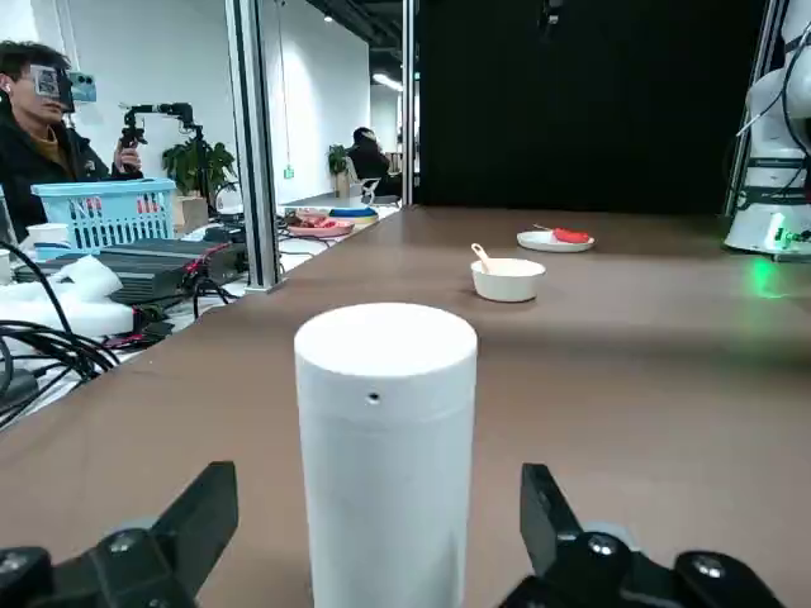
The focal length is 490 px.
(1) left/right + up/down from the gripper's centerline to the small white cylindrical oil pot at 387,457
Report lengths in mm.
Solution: right 3 millimetres, up 10 millimetres
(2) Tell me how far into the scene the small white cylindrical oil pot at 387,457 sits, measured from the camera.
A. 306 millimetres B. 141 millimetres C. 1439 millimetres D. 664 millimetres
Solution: B. 141 millimetres
